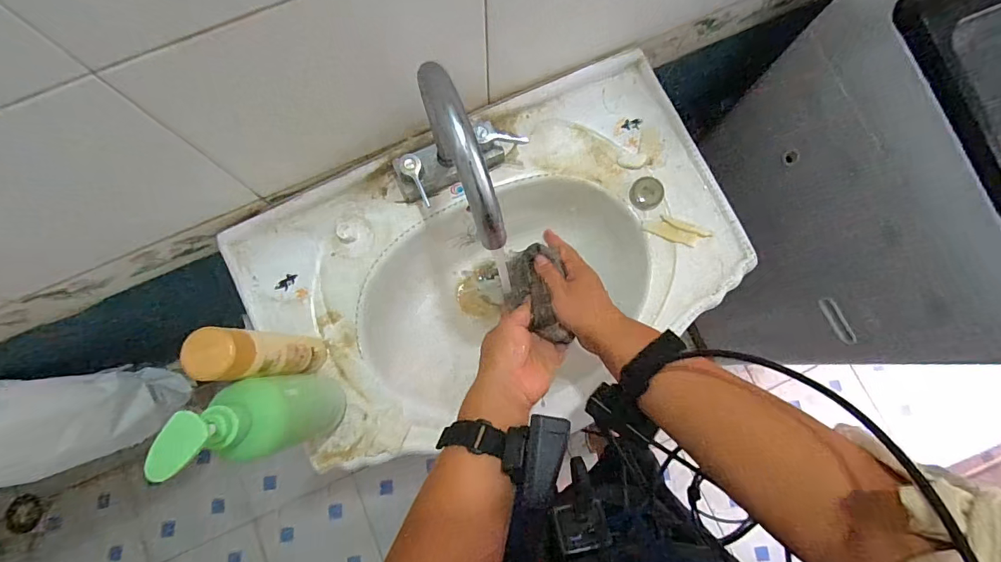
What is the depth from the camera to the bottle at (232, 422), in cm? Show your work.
Edges: (147, 452), (346, 395)
Actual span across the line of sight: about 21.1 cm
Span in the image = sqrt((346 - 147)^2 + (452 - 395)^2) = 207 px
Focal length: about 440 px
Depth = focal length * actual span / span in the image = 440 * 21.1 / 207 = 44.9 cm
